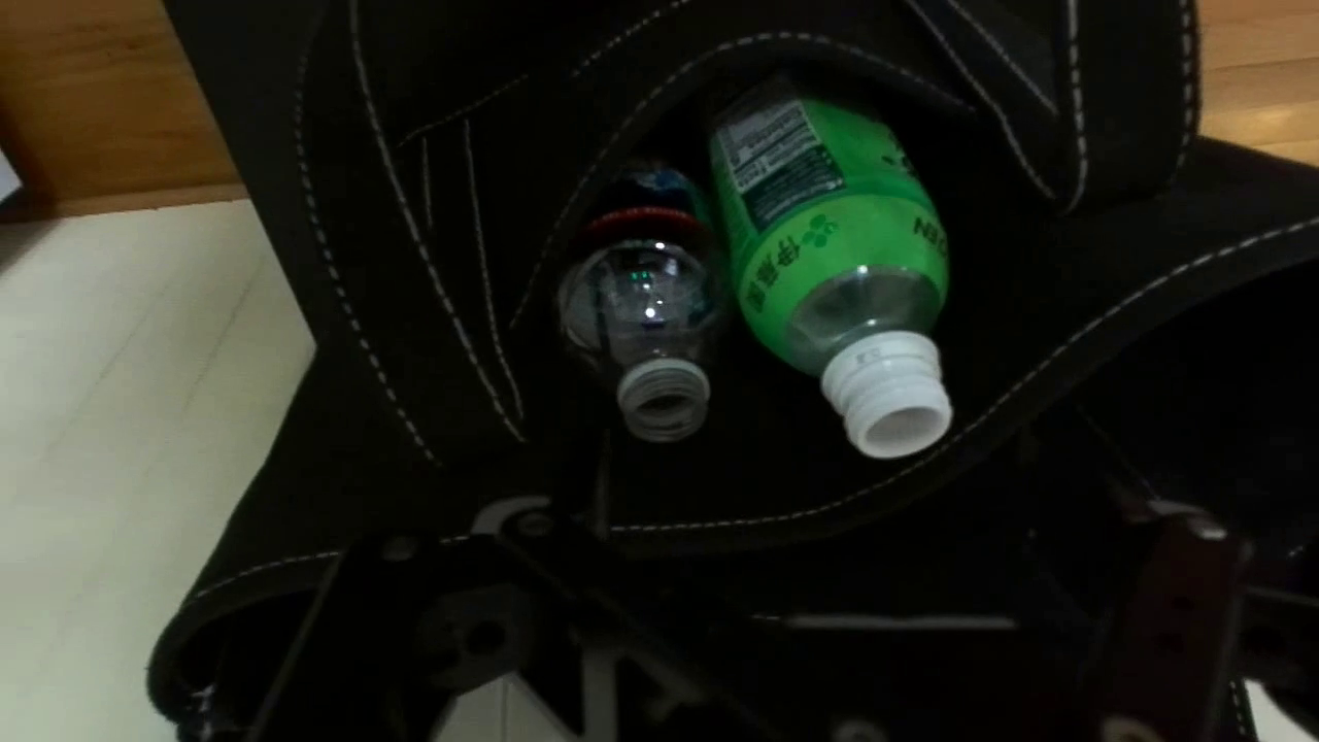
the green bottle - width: 6.1 cm
